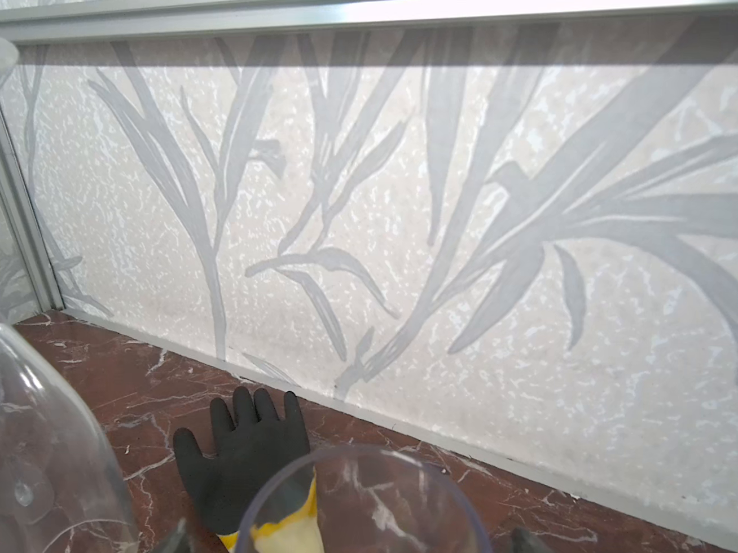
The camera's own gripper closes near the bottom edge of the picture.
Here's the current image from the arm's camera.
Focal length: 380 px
Input: In gripper-forward terms, how far away is the black glove located at column 258, row 444 from the tips? Answer in a sentence.
Output: I'd say 22.4 cm.
Input: hmm, the black glove located at column 258, row 444... left of my hand or right? Tell me briefly.
Output: Confirmed: left.
